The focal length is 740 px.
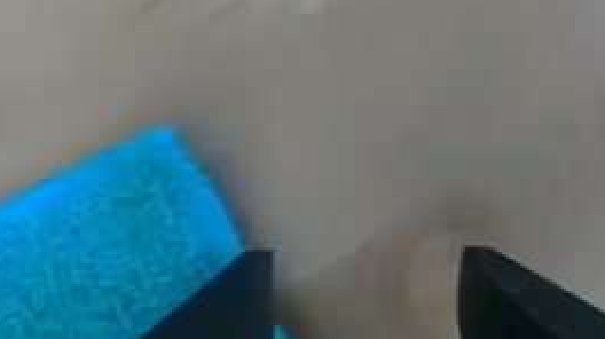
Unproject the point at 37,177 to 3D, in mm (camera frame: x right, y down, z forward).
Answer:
(-43, 1, 119)

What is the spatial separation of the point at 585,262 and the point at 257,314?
0.051 meters

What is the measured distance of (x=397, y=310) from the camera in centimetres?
11.8

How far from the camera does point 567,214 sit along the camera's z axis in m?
0.108

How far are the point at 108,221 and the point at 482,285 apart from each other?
5.7 cm

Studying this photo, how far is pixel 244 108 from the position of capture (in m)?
0.109

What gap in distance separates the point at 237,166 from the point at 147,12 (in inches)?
1.03

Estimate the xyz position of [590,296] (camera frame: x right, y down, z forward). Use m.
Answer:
(0.043, 0.019, 0.112)

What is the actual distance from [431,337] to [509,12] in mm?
52

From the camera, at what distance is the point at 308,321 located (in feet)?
0.398

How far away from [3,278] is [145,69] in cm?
4.2

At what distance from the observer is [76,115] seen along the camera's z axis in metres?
0.114

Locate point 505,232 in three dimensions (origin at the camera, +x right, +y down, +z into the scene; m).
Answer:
(0.030, 0.009, 0.111)

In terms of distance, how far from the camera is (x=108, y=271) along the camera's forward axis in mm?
115

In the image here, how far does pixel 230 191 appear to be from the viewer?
115mm

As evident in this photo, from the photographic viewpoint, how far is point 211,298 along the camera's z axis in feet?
0.280

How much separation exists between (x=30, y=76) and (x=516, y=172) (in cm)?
7.4

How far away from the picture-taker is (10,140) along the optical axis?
117 millimetres
